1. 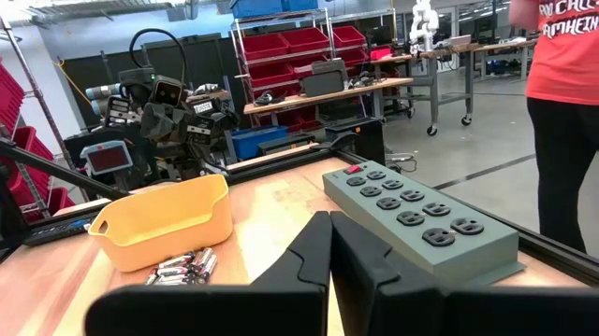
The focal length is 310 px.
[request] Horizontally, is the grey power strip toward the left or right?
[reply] right
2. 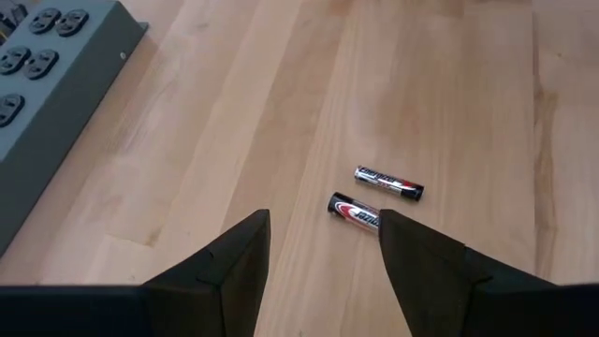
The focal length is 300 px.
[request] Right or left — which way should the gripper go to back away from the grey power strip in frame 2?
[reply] right
